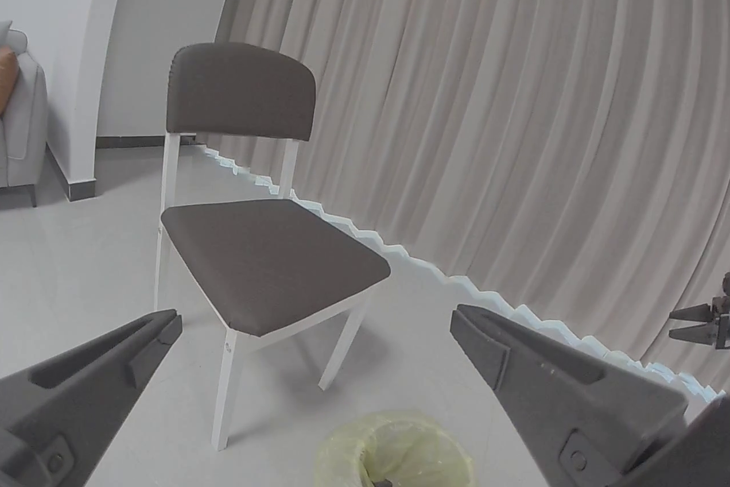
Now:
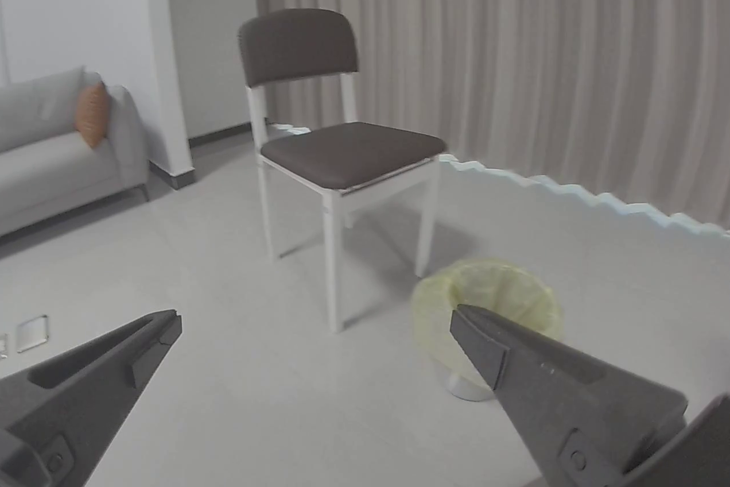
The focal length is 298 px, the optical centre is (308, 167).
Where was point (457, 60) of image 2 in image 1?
[409, 140]
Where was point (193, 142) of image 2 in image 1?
[105, 143]
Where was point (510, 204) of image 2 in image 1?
[429, 304]
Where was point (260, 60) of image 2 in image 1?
[192, 96]
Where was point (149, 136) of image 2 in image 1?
[55, 127]
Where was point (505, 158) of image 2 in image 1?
[433, 251]
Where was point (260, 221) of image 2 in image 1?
[153, 272]
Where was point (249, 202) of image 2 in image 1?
[147, 242]
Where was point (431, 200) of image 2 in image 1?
[356, 320]
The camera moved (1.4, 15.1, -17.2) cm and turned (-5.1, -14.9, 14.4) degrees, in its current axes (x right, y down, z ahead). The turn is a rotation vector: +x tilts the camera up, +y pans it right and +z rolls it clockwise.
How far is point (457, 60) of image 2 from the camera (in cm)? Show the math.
Same point in image 1: (409, 140)
Lens distortion: too large to triangulate
Depth: about 153.7 cm
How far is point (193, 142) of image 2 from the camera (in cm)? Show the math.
Same point in image 1: (105, 143)
Lens distortion: too large to triangulate
Depth: about 241.6 cm
